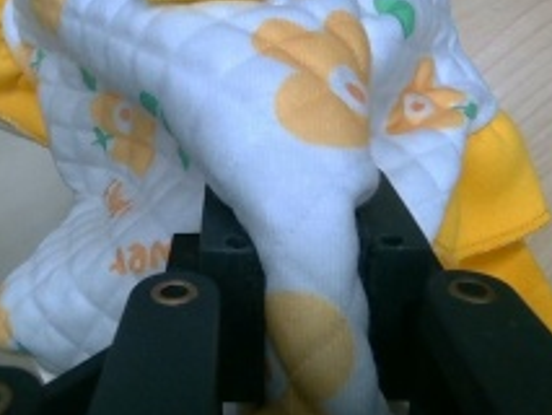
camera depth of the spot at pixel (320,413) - 8 cm
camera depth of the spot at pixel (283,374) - 8 cm
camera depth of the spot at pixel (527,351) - 6 cm
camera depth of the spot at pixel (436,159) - 12 cm
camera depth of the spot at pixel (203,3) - 9 cm
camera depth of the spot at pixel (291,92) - 8 cm
